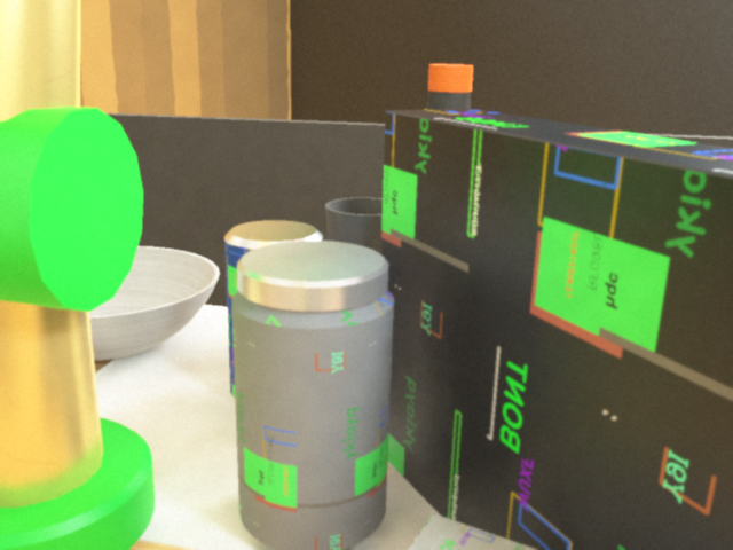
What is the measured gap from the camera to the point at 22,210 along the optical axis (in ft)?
0.900

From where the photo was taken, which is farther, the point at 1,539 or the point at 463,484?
the point at 463,484

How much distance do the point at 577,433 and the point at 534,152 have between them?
0.113m

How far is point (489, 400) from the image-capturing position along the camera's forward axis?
33.7cm

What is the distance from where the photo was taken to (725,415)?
224mm

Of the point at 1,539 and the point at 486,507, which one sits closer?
the point at 1,539

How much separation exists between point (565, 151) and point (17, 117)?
0.717 ft

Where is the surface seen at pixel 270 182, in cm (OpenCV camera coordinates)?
(-12.5, -12.0, 93.9)

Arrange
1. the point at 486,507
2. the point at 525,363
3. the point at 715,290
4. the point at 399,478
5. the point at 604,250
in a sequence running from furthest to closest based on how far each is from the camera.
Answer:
the point at 399,478 > the point at 486,507 > the point at 525,363 > the point at 604,250 > the point at 715,290

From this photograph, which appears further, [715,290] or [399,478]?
[399,478]

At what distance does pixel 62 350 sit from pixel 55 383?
1.6cm

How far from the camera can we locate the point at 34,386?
323 millimetres

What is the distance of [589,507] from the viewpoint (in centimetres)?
28.5

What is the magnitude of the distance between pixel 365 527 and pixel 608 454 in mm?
142

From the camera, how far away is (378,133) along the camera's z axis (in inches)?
35.46

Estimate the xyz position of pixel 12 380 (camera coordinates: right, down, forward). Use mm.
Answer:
(-156, 47, 318)

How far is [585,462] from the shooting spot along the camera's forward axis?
28.4 cm

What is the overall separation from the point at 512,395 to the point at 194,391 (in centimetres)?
28.1

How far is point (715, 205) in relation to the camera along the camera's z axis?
219 mm

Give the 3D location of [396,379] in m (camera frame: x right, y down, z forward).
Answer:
(0.018, 0.061, 0.418)

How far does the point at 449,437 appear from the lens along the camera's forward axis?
1.226ft

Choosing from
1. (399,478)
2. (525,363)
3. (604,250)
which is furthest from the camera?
(399,478)

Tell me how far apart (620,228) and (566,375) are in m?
0.067
